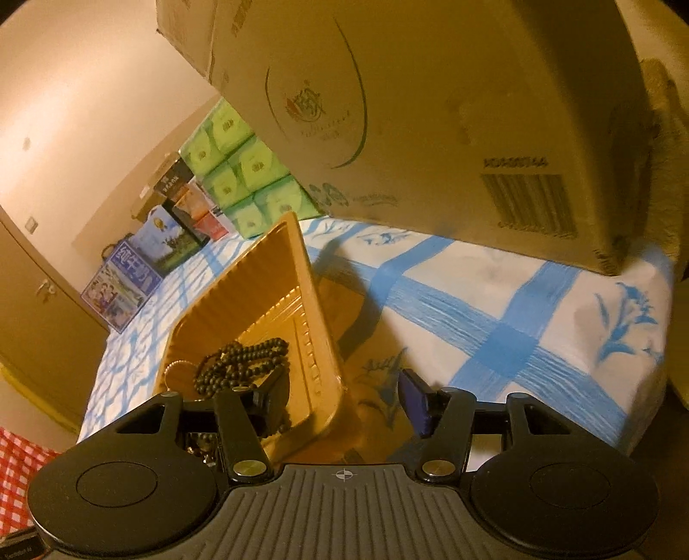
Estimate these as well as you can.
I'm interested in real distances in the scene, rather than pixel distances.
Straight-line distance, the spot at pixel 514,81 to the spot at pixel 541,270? 11.9 cm
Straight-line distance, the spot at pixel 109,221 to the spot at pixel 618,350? 210.5 cm
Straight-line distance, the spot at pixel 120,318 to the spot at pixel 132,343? 33.0 cm
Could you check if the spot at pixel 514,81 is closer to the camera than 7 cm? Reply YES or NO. NO
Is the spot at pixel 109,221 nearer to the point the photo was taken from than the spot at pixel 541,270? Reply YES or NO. NO
